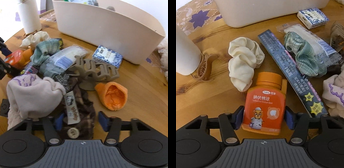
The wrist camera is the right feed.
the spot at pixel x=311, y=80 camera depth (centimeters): 16.5
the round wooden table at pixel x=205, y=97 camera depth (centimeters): 15.6
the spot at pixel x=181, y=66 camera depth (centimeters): 13.6
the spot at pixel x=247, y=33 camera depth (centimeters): 19.1
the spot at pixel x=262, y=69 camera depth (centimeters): 17.4
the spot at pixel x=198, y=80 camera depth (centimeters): 16.0
